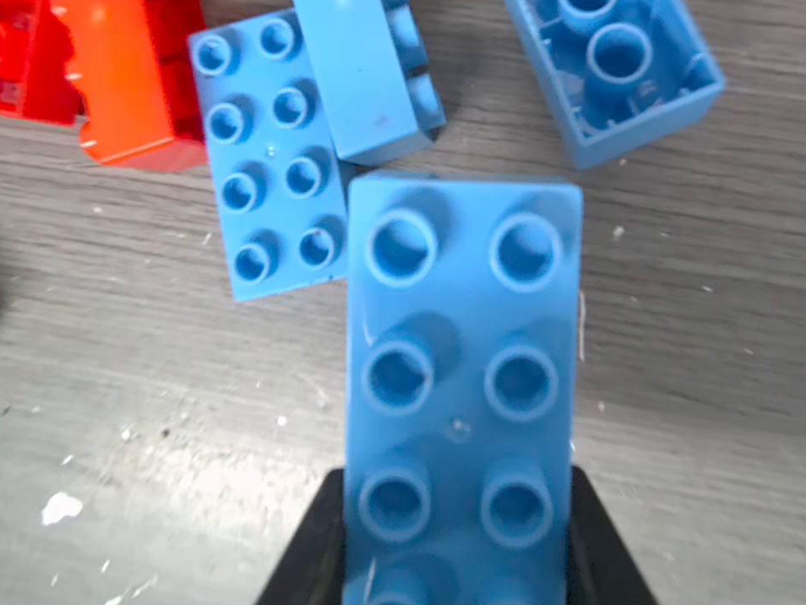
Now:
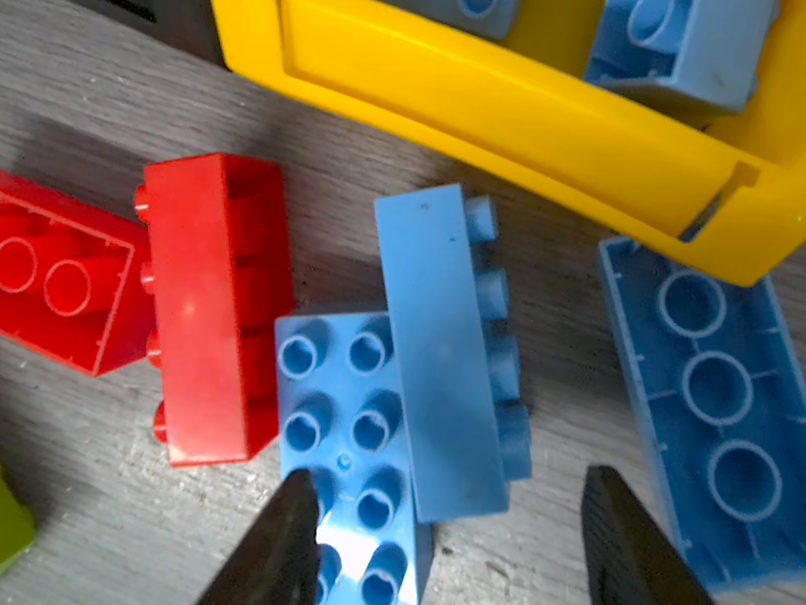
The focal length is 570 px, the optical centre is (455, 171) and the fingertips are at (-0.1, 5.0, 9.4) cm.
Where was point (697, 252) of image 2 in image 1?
out of view
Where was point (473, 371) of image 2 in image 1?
[372, 20]
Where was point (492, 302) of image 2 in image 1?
out of view
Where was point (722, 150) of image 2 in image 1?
out of view
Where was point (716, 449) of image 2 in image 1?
[593, 37]
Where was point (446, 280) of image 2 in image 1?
out of view
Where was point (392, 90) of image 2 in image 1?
out of view
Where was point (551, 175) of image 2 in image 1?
out of view
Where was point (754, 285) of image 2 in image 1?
out of view
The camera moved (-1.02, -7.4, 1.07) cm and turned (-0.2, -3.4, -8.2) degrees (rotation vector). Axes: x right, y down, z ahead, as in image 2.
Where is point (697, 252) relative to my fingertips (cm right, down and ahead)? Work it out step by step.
In image 1: out of view, so can't triangulate
Estimated depth ≈ 11.1 cm
Right of the camera = (x - centre x) * depth / focal length = (697 - 455) * 11.1 / 570 = 4.7 cm
Down from the camera = (y - centre y) * depth / focal length = (252 - 171) * 11.1 / 570 = 1.6 cm
From the fingertips = (right, down, depth) - fingertips = (4.7, 1.6, 11.1) - (-0.1, 5.0, 9.4) = (4.8, -3.4, 1.7) cm
Between the fingers? no
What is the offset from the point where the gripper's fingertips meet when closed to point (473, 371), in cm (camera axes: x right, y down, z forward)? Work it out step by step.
In image 1: (372, 20)
Lens distortion: small
Corrected for the turn = (372, 20) rotated by (0.2, 3.4, 8.2) degrees = (428, 11)
Disparity in y = 11 - 371 = -360 px
Pixels from centre = 11 - 171 = -160 px
Depth = (focal length * move down - pixels from centre * move ahead) / disparity = (570 * (-7.4) - (-160) * 1.07) / (-360) = (-4218 - (-171.2)) / (-360) = -4046.8 / (-360) = 11.2 cm
Right of the camera ≈ 0.3 cm
Down from the camera ≈ 3.7 cm
From the fingertips = (right, down, depth) - fingertips = (0.3, 3.7, 11.2) - (-0.1, 5.0, 9.4) = (0.4, -1.3, 1.8) cm
Between the fingers? no
